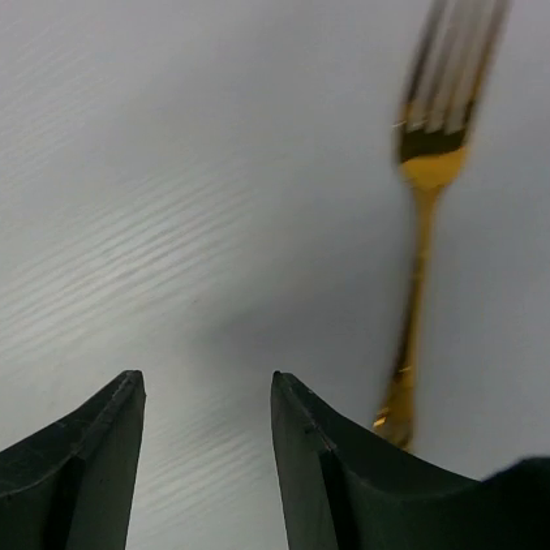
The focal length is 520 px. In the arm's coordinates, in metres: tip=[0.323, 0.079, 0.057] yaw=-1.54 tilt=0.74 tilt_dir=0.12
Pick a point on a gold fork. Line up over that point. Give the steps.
Gold fork: at (463, 29)
Going straight down, the gripper lands at: (218, 347)
Error right in the image ≈ 0.088 m
Error up in the image ≈ 0.116 m
Image right, in the arm's axes = (cos(yaw), sin(yaw)) = (cos(-1.54), sin(-1.54)) = (0.031, -1.000)
Image up, in the arm's axes = (-sin(yaw), cos(yaw)) = (1.000, 0.031)
Move = error right × image right + error up × image up = 0.088 × (0.031, -1.000) + 0.116 × (1.000, 0.031) = (0.119, -0.084) m
Goal = tip + move = (0.323, 0.079) + (0.119, -0.084) = (0.442, -0.005) m
Distance to move = √(0.119² + (-0.084)²) = 0.146 m
Lined up to begin with (within 0.02 m)? 0.146 ≥ 0.02, so no
